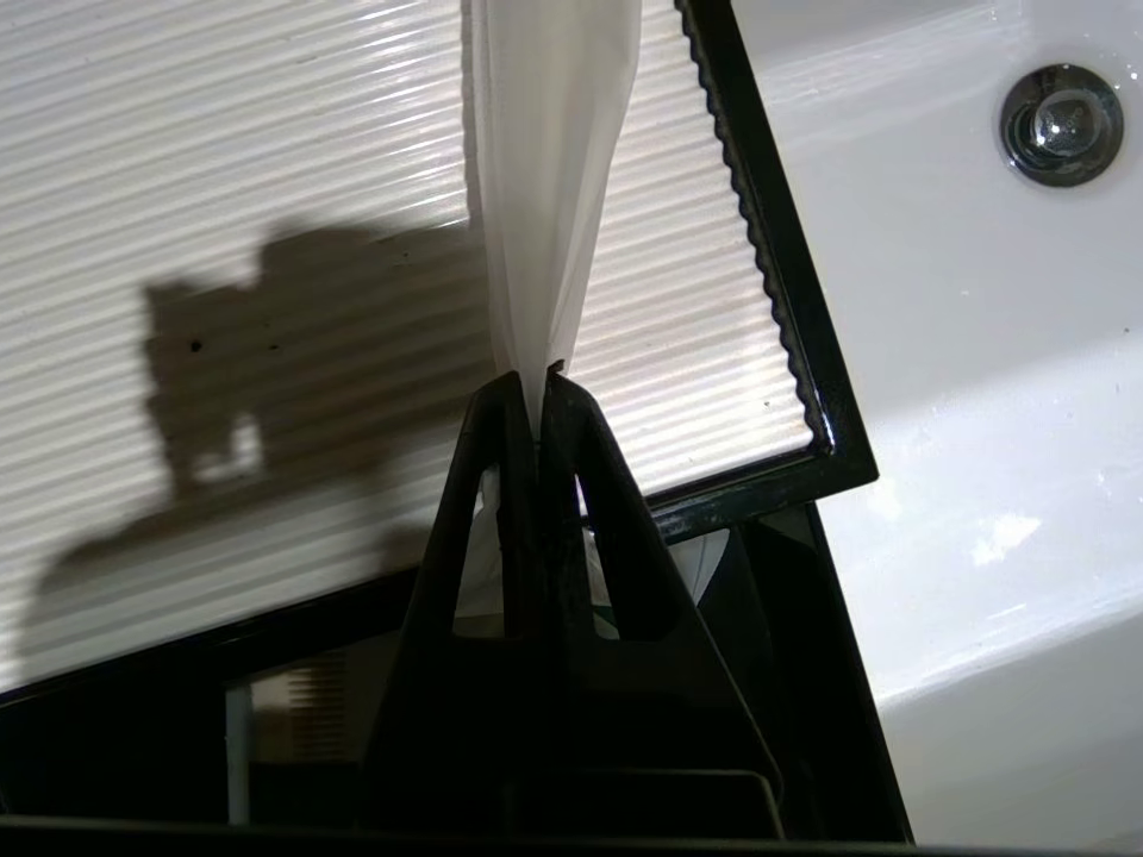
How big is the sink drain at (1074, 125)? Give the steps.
True span ~ 5.6 cm
Edge pixels: (1000, 125), (1123, 125)
Span in pixels = 1123 - 1000 = 123 px
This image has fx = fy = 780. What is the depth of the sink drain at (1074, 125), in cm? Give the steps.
Distance from the camera = focal length * true span / span in pixels = 780 * 5.6 / 123 = 35.5 cm
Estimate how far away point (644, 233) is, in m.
0.15
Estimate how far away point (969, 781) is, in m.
0.28
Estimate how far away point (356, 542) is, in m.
0.14
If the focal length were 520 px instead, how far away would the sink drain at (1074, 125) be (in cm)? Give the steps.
Distance from the camera = focal length * true span / span in pixels = 520 * 5.6 / 123 = 23.7 cm
